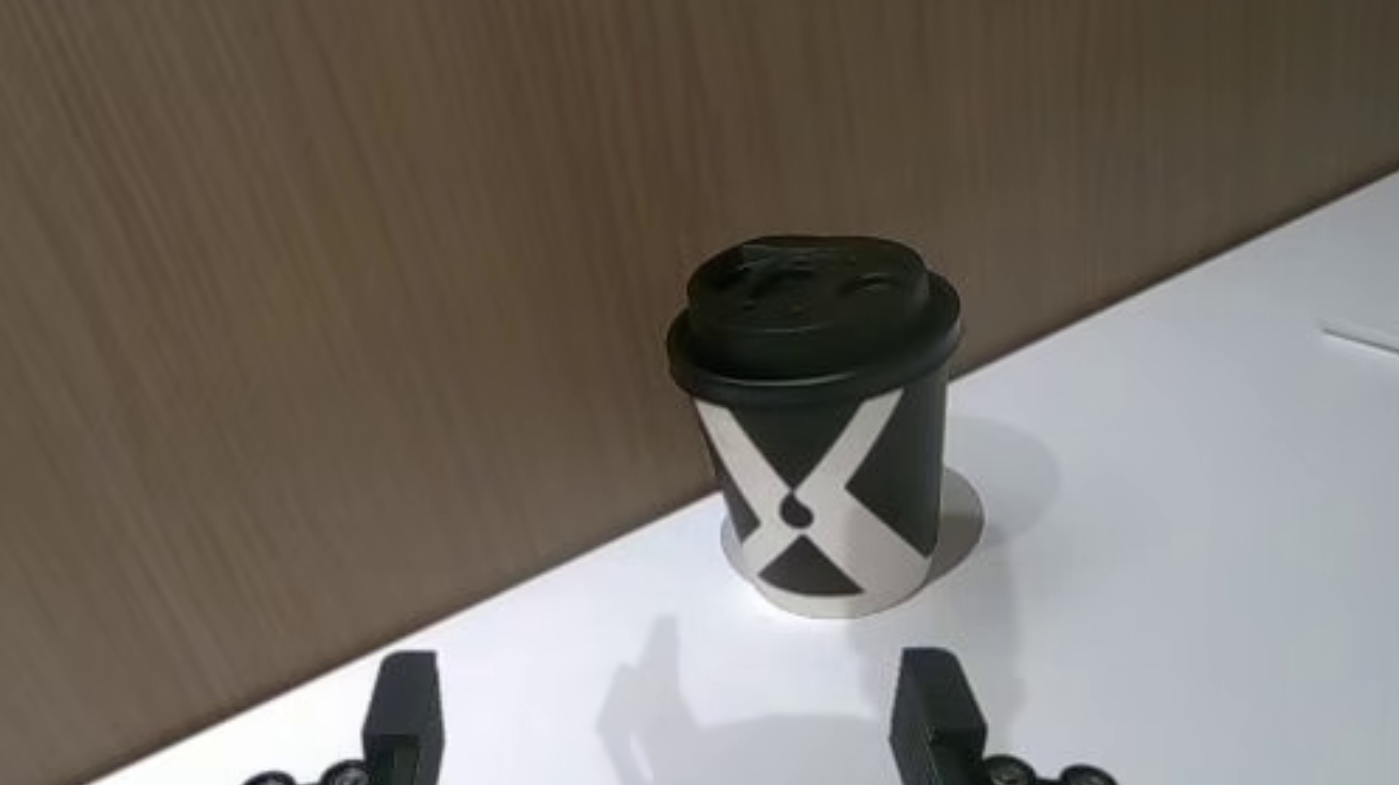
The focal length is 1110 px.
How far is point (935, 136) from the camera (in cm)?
43.3
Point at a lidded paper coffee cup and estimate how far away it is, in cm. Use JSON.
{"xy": [814, 440], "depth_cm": 31.4}
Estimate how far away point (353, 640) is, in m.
0.398
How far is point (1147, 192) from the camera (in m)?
0.499
